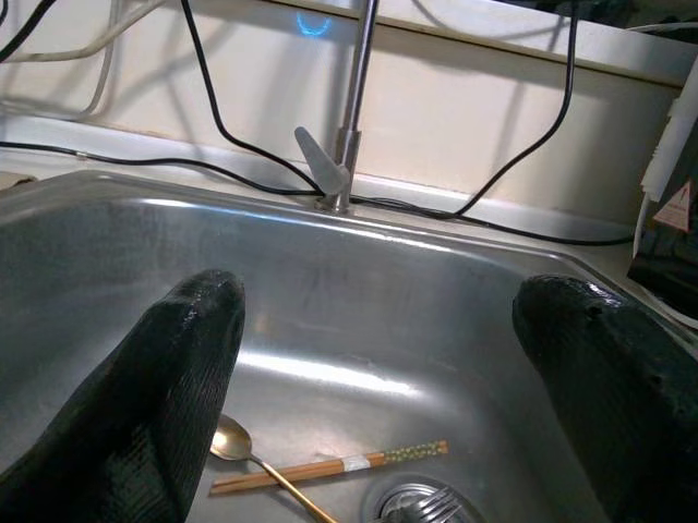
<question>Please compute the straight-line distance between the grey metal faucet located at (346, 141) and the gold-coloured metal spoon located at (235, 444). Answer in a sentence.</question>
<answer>The gold-coloured metal spoon located at (235, 444) lies at a distance from the grey metal faucet located at (346, 141) of about 31.7 cm.</answer>
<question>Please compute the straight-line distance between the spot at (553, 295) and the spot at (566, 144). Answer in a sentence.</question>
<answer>The spot at (566, 144) lies at a distance from the spot at (553, 295) of about 52.5 cm.</answer>
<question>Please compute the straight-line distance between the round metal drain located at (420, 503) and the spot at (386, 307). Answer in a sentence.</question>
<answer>The spot at (386, 307) lies at a distance from the round metal drain located at (420, 503) of about 19.0 cm.</answer>
